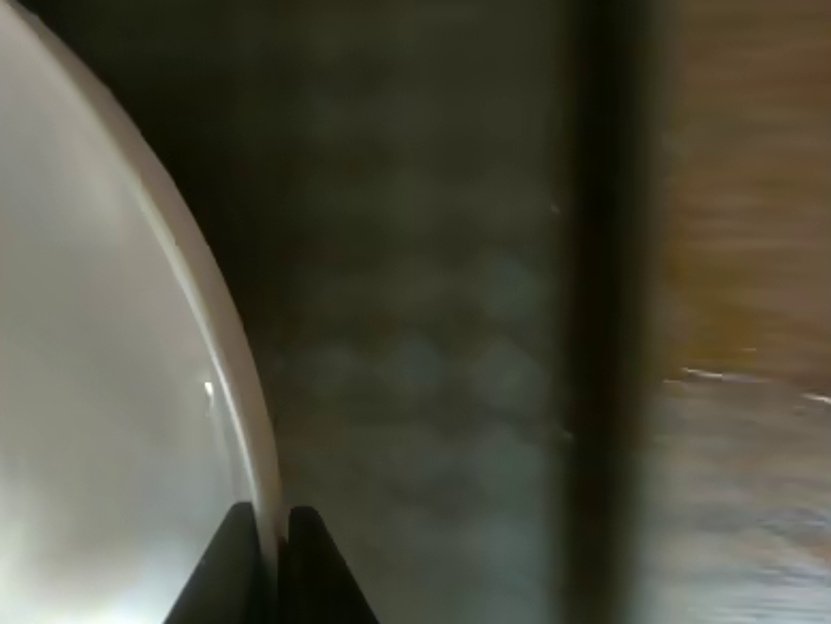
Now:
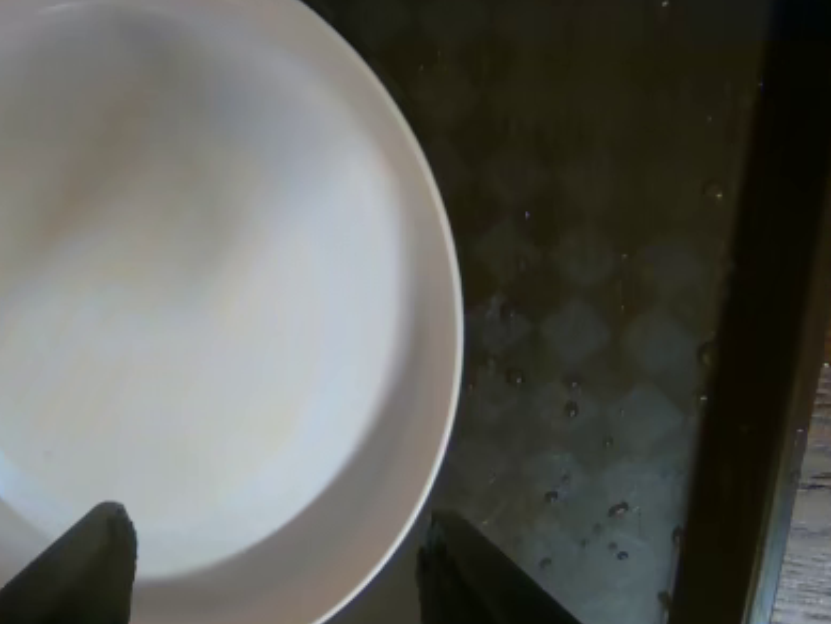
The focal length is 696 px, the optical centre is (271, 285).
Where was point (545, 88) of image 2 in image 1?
[358, 91]
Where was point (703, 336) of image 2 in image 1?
[560, 349]
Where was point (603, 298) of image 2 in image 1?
[446, 316]
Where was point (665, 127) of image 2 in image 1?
[488, 121]
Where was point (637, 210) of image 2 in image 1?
[470, 214]
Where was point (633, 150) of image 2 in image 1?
[458, 149]
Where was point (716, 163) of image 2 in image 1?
[547, 155]
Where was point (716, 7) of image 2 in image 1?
out of view
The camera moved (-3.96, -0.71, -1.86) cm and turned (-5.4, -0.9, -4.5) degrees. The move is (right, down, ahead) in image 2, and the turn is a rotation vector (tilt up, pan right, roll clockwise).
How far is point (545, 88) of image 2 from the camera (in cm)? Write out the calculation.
In image 1: (358, 91)
Lens distortion: small
With the camera's turn undone = (358, 91) rotated by (5.4, 0.9, 4.5) degrees = (390, 26)
Disparity in x = 390 - 545 = -155 px
Pixels from centre = 390 - 271 = 119 px
Depth = (focal length * move right - pixels from centre * move ahead) / disparity = (696 * (-3.96) - 119 * (-1.86)) / (-155) = (-2756.16 - (-221.34)) / (-155) = -2534.82 / (-155) = 16.4 cm
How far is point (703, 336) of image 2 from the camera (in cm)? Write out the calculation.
In image 1: (560, 349)
Lens distortion: small
With the camera's turn undone = (560, 349) rotated by (5.4, 0.9, 4.5) degrees = (568, 306)
Disparity in x = 568 - 703 = -135 px
Pixels from centre = 568 - 271 = 297 px
Depth = (focal length * move right - pixels from centre * move ahead) / disparity = (696 * (-3.96) - 297 * (-1.86)) / (-135) = (-2756.16 - (-552.42)) / (-135) = -2203.74 / (-135) = 16.3 cm
